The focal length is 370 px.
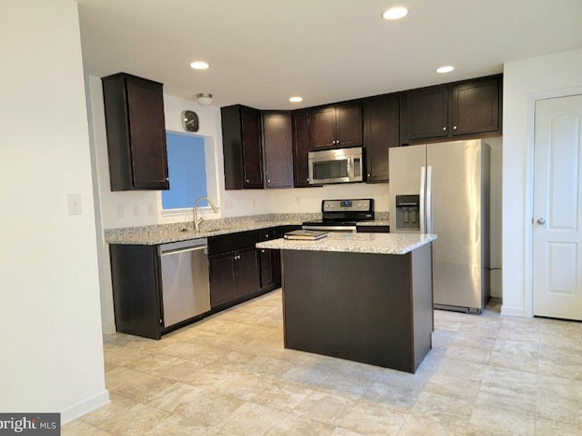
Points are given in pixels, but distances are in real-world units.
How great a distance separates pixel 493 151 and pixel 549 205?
0.96 metres

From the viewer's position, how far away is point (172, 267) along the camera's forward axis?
3.35m

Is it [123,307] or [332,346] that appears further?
[123,307]

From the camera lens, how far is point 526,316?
3.49 metres

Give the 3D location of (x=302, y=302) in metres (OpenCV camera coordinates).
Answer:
(0.09, 0.66, 2.87)

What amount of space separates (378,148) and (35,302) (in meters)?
3.69

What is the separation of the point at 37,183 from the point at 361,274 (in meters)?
2.02

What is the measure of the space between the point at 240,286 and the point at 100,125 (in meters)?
2.17

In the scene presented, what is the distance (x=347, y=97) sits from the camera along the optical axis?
4.47m

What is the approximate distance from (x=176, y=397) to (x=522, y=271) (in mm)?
3206

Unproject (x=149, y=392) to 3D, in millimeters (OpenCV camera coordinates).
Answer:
(-898, 1112, 2358)

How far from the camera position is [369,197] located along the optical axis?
4889 mm

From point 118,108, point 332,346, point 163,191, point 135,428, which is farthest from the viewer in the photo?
point 163,191

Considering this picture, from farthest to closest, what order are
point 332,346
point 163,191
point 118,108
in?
point 163,191 → point 118,108 → point 332,346

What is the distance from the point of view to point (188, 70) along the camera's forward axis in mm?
3293

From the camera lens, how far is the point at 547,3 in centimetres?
232

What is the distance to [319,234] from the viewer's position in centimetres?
279

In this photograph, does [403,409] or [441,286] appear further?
[441,286]

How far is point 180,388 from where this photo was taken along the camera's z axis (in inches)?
94.2

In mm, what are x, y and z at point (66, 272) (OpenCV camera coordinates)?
(-1241, 300, 2047)

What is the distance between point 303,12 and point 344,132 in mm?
2424

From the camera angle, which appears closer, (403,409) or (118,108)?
(403,409)

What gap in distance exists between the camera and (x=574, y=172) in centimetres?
325
